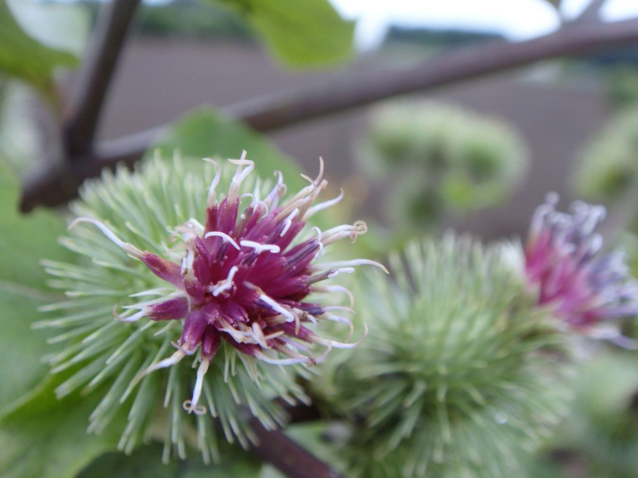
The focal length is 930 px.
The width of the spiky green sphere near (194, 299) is 3.5 centimetres.
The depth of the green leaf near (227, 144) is 13.4 centimetres.
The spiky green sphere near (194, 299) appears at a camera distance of 9.2 centimetres.
